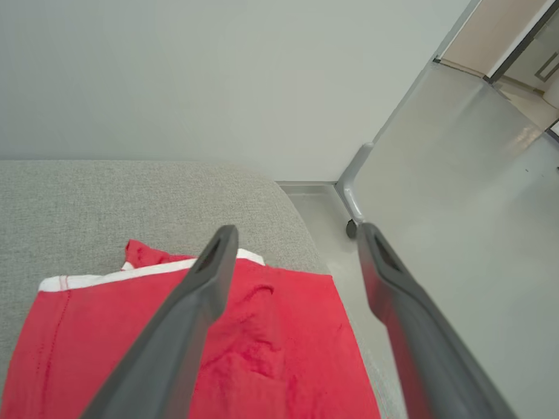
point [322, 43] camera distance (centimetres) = 59
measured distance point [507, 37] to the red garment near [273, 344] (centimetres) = 424
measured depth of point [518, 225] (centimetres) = 143
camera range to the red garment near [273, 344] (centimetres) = 24
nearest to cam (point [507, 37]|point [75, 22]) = point [75, 22]
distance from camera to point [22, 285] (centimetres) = 22
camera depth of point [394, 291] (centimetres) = 8
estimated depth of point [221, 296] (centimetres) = 9
